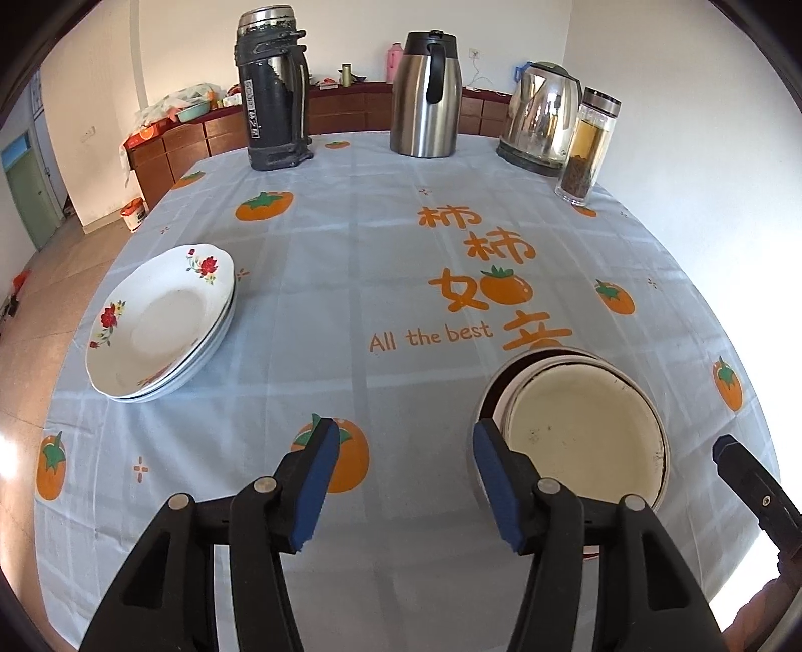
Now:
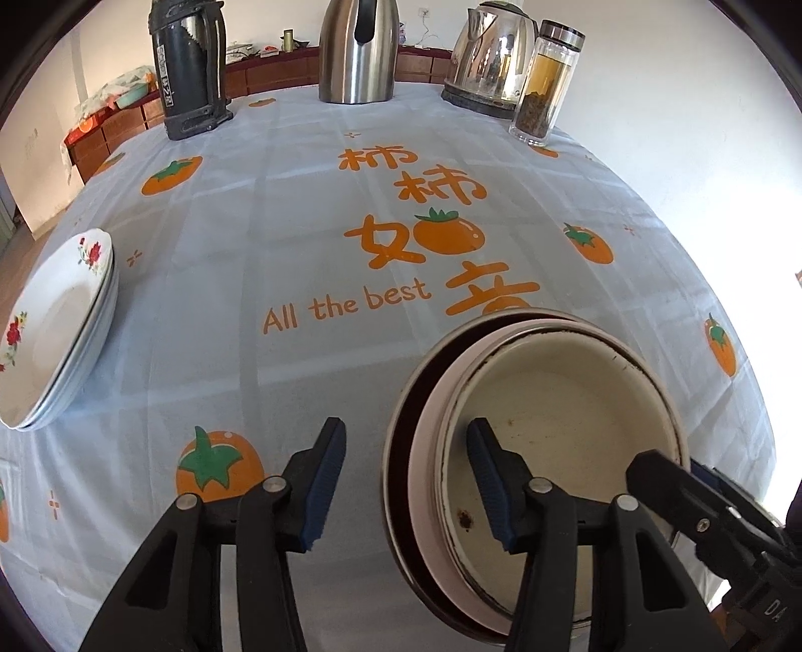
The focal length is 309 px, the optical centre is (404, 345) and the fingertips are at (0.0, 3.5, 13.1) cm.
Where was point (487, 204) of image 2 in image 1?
[536, 264]
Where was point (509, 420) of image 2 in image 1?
[548, 426]
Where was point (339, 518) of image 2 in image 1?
[423, 485]
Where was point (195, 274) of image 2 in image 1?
[305, 298]
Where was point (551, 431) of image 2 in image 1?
[576, 436]
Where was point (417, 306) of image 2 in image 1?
[483, 342]
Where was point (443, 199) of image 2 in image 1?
[502, 258]
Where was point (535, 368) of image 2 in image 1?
[563, 390]
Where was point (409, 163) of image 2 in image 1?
[475, 224]
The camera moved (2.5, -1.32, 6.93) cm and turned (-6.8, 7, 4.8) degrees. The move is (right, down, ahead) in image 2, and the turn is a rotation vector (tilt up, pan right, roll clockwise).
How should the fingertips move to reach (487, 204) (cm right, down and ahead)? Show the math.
In image 1: (536, 264)
Lens distortion: too large to triangulate
Estimated depth ~ 25.3 cm
Right of the camera ~ 7.6 cm
Down from the camera ~ -12.8 cm
Offset = (right, down, depth) - fingertips = (7.6, -12.8, 25.3) - (0.0, 3.5, 13.1) = (7.6, -16.3, 12.2) cm
Between the fingers? no
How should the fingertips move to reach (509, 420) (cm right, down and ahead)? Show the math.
In image 1: (548, 426)
Lens distortion: too large to triangulate
Estimated depth ~ 12.1 cm
Right of the camera ~ 4.4 cm
Down from the camera ~ 3.1 cm
Offset = (right, down, depth) - fingertips = (4.4, 3.1, 12.1) - (0.0, 3.5, 13.1) = (4.4, -0.4, -1.0) cm
Between the fingers? maybe
